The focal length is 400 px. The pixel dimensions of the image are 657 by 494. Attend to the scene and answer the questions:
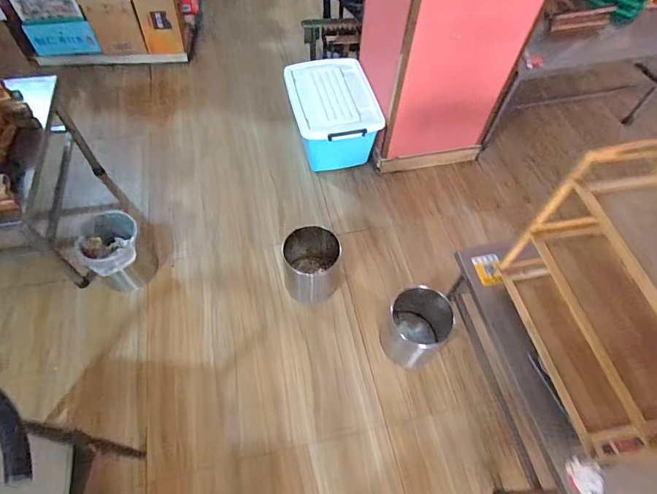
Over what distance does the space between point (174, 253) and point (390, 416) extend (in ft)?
3.348

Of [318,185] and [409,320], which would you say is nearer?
[409,320]

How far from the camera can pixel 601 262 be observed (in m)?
0.862

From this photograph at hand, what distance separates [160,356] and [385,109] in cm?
126.0

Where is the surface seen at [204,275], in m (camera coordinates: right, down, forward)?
(-0.486, 0.110, 1.576)

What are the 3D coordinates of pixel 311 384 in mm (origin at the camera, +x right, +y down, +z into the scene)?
(-59, 473, 1394)

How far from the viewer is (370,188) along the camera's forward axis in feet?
5.931

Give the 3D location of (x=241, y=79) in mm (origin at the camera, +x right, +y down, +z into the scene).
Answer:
(-455, -881, 2122)

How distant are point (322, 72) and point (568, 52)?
4.087 ft

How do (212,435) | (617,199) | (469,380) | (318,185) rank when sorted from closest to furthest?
(617,199) → (212,435) → (469,380) → (318,185)

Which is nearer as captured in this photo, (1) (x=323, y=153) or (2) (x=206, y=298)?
(2) (x=206, y=298)

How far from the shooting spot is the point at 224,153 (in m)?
1.801

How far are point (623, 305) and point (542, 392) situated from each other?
0.281m

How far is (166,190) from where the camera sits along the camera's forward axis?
174.7 cm

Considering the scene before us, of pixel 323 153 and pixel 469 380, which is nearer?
pixel 469 380

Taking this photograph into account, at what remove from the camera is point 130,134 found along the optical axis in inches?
73.68

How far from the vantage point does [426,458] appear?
4.225 ft

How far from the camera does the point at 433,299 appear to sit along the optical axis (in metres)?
1.370

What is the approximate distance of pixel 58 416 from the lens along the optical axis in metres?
1.275

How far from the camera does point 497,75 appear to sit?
1.543 m

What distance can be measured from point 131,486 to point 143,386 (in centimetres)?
29.4

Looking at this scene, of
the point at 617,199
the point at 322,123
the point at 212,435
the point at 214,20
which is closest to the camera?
the point at 617,199

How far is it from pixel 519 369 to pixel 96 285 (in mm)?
1443
